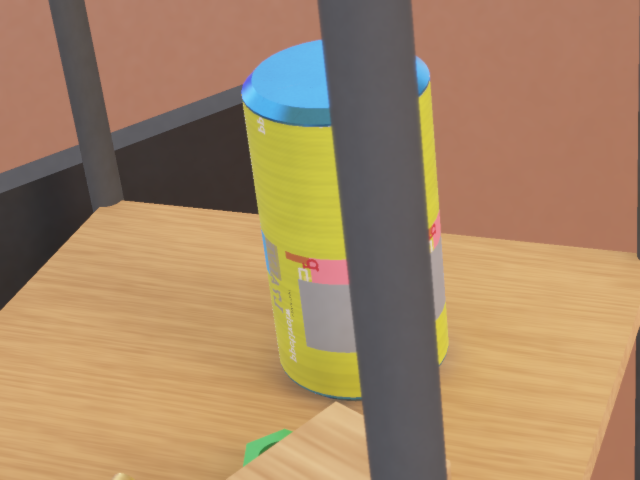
* **measured distance pixel (619, 226) to pixel (315, 96) (mm):** 2336
* **dist pixel (637, 299) to pixel (312, 358) (mm):** 139
* **distance pixel (402, 216) to pixel (565, 453) (mm):** 269
* **pixel (188, 86) observed depth (mm):** 3509
* **pixel (312, 358) distance to camera (mm):** 533
* **pixel (315, 96) camera depth (mm):** 487
* **sensor-to-pixel (619, 226) distance (mm):** 2752
* **pixel (637, 299) camera range (mm):** 580
